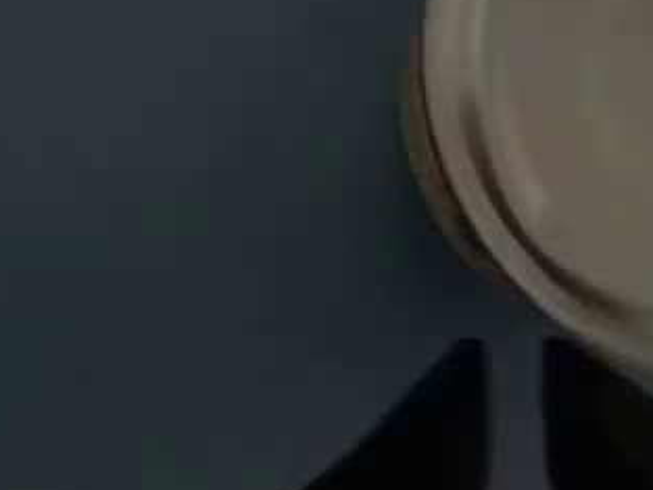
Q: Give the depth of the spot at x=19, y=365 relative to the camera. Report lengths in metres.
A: 0.11
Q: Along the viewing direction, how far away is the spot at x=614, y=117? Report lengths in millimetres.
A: 106
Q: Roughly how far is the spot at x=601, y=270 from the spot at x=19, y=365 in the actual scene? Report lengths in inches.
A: 4
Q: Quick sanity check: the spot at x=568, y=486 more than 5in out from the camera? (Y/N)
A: N
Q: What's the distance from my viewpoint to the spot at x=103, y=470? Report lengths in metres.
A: 0.11
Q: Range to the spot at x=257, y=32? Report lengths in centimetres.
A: 11
